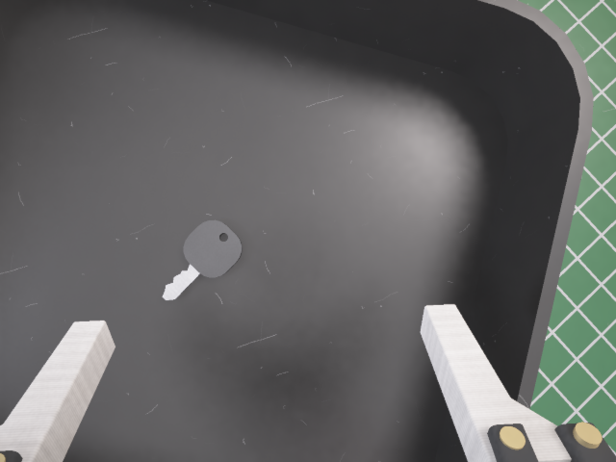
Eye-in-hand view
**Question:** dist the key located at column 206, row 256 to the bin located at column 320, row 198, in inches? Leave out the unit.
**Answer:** 2.3

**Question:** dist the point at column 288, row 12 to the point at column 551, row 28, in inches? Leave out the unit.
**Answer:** 4.3

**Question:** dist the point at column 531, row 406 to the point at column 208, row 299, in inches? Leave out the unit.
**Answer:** 6.2

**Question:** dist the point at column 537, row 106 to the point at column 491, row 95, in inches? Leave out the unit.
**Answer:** 1.2

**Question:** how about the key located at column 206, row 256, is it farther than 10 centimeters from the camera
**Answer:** yes

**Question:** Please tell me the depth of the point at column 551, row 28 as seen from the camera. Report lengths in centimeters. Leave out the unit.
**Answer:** 14.9

